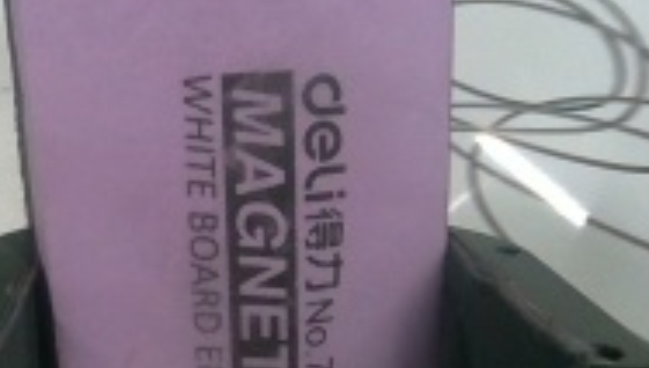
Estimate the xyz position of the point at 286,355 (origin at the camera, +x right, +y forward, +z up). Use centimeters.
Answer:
(-0.5, 8.7, -2.0)

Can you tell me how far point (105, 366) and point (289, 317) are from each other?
0.022 metres

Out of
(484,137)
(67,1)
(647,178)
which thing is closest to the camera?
(67,1)

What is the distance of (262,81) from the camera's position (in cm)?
8.2

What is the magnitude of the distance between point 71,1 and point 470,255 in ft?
0.179

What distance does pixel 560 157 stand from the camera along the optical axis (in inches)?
6.67

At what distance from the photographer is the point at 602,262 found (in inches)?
6.32

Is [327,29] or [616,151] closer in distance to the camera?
[327,29]

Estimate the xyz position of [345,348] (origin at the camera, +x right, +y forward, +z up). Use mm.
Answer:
(2, 89, -19)

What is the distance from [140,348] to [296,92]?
33 millimetres

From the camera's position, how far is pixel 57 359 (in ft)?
0.269

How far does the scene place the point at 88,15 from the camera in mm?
78

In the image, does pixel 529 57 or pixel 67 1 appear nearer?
pixel 67 1

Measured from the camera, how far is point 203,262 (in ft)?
0.270

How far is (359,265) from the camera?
8.9 centimetres

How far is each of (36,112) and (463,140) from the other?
0.121 metres

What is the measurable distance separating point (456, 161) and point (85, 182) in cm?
11.7

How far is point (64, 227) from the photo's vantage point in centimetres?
7.8

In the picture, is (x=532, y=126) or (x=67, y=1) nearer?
(x=67, y=1)

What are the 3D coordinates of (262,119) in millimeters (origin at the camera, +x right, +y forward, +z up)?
(-7, 83, 7)

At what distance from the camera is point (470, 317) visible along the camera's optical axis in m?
0.090

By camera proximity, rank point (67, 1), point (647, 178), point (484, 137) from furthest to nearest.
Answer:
point (484, 137)
point (647, 178)
point (67, 1)
